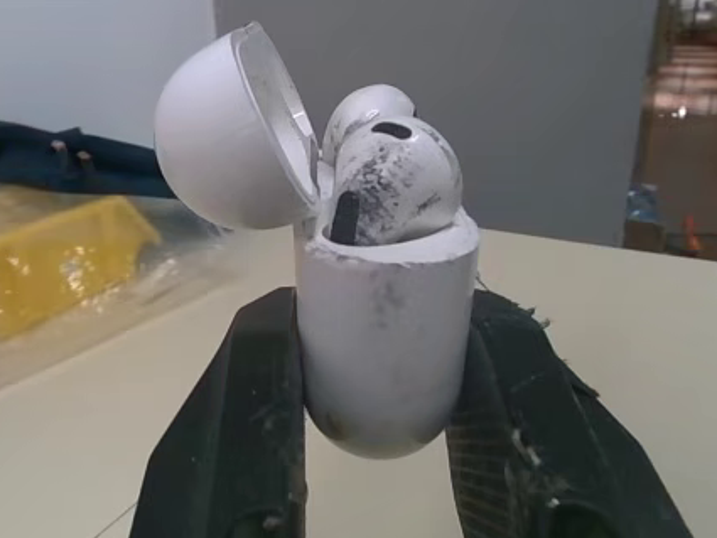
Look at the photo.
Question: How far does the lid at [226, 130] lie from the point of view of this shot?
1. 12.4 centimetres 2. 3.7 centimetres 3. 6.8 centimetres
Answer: 3.

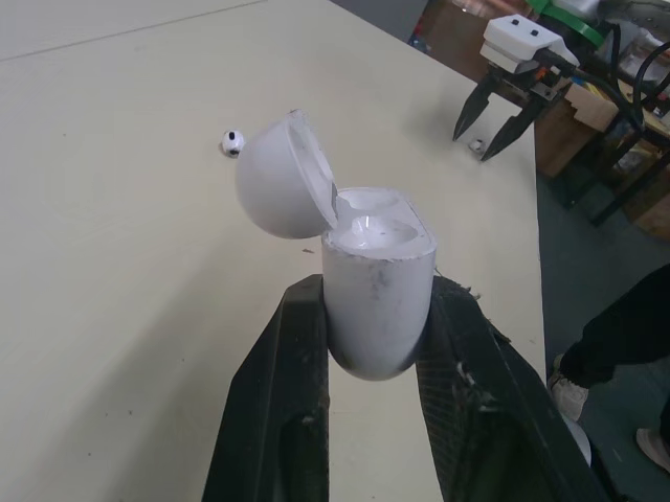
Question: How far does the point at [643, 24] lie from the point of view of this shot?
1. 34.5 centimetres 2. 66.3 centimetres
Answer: 1.

